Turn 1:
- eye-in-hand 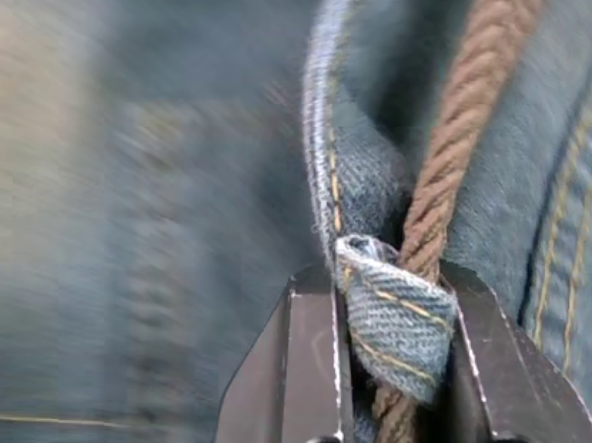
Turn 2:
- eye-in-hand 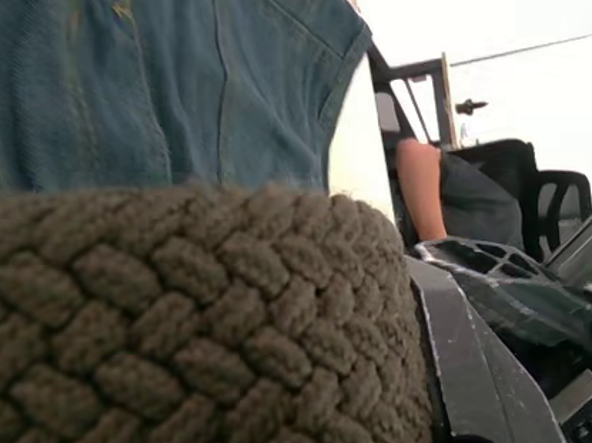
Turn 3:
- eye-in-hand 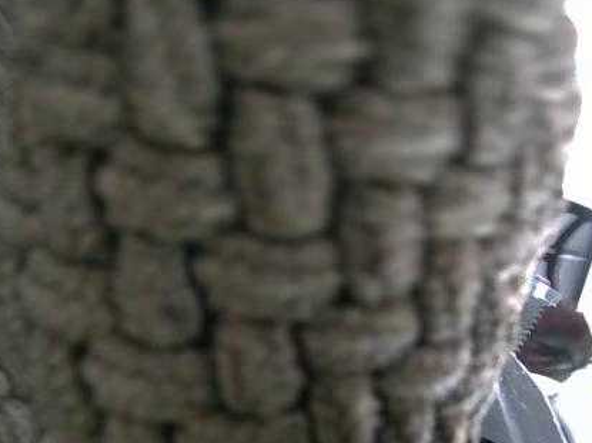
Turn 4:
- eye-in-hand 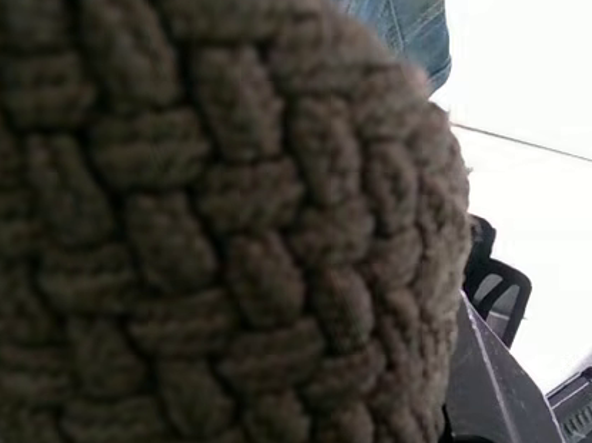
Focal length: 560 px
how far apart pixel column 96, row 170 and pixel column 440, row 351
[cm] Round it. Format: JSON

{"value_cm": 4}

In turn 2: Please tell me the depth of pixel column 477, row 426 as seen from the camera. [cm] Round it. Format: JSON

{"value_cm": 6}

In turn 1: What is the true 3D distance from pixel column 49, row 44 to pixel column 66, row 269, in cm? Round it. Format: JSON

{"value_cm": 6}

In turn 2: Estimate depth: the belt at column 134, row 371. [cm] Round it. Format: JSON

{"value_cm": 5}

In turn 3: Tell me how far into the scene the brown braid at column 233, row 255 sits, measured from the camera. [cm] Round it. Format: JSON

{"value_cm": 5}

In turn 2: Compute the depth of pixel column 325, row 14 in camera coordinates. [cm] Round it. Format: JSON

{"value_cm": 42}

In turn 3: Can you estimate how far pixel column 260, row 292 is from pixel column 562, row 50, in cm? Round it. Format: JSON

{"value_cm": 3}

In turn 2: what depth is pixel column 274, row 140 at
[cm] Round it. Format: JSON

{"value_cm": 32}

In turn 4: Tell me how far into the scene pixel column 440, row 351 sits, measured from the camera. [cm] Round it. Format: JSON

{"value_cm": 6}

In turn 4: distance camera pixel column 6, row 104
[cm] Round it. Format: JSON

{"value_cm": 5}

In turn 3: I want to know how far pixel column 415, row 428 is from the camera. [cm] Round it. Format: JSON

{"value_cm": 5}

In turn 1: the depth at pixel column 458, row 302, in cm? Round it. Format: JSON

{"value_cm": 7}

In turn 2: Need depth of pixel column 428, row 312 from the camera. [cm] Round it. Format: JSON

{"value_cm": 7}

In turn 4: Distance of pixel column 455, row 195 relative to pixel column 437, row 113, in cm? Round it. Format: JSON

{"value_cm": 1}

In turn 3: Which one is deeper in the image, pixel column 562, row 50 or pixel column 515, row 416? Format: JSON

{"value": "pixel column 515, row 416"}

